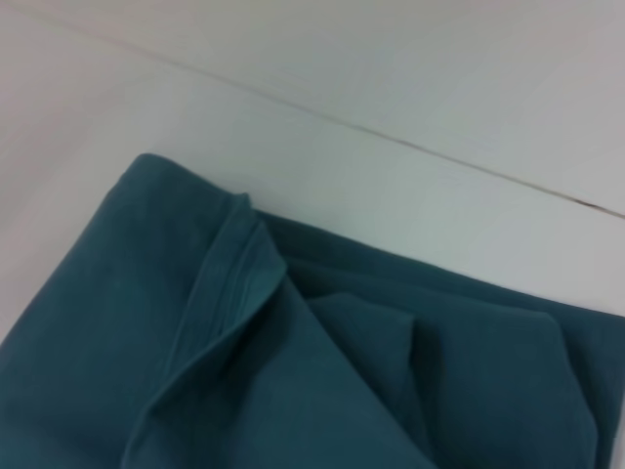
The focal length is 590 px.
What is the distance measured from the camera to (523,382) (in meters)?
0.275

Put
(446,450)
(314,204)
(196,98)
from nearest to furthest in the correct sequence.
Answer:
(446,450), (314,204), (196,98)

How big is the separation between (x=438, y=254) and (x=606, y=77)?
176 millimetres

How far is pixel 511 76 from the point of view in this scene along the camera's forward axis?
392 millimetres

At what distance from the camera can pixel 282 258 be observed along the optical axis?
0.321m

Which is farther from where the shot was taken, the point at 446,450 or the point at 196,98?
the point at 196,98

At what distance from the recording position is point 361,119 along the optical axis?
0.380 meters

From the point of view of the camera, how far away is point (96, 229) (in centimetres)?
33.3

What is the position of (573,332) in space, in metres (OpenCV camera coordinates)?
(0.124, 0.047, 0.290)

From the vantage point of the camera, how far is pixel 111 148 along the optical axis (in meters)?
0.383

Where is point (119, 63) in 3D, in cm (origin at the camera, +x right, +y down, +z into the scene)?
(-14.3, -12.5, 43.0)

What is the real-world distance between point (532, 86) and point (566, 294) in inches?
5.98

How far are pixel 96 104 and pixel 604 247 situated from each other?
0.331 meters

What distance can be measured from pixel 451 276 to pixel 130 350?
16.7 centimetres

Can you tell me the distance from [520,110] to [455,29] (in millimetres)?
88

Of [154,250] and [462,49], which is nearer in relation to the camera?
[154,250]

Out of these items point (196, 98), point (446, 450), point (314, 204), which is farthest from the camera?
point (196, 98)

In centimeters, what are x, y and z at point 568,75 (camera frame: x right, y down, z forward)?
(16.2, -10.5, 38.8)

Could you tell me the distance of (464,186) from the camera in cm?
34.5

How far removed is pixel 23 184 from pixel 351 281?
0.217m

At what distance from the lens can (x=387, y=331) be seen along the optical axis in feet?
0.953

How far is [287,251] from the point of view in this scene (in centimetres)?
32.7

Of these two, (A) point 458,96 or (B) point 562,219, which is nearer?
(B) point 562,219
